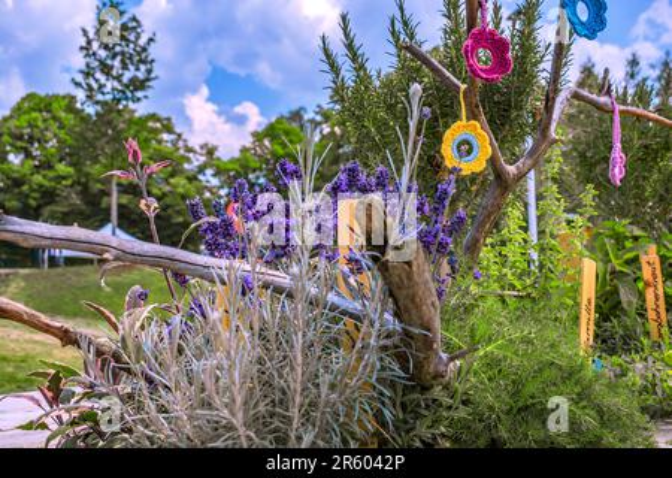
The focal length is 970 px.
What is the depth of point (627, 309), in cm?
202.8
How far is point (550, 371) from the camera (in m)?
1.149
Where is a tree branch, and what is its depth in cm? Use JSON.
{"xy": [547, 118], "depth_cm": 149.1}
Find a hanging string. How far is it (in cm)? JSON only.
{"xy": [617, 148], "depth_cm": 153.8}
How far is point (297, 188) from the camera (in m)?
1.018
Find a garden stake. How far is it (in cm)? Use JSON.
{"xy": [363, 283], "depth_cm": 112.9}
